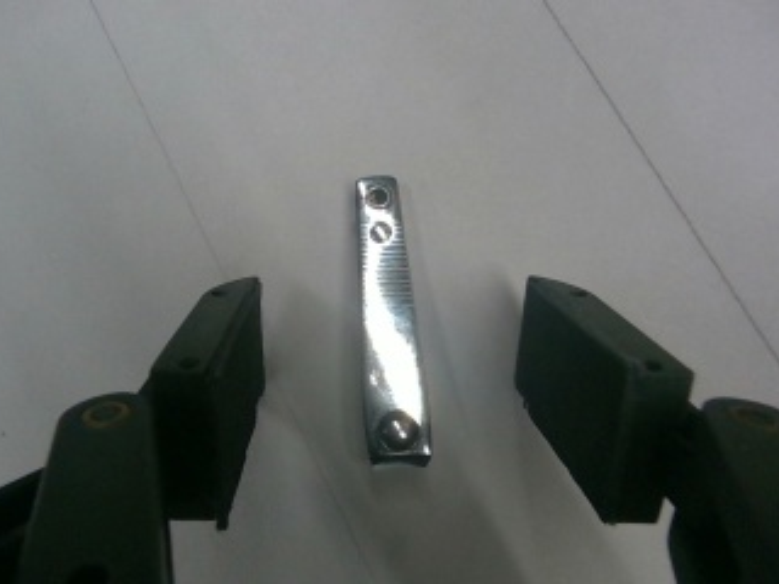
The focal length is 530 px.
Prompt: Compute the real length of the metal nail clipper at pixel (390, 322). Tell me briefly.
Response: Looks like 5.7 cm.

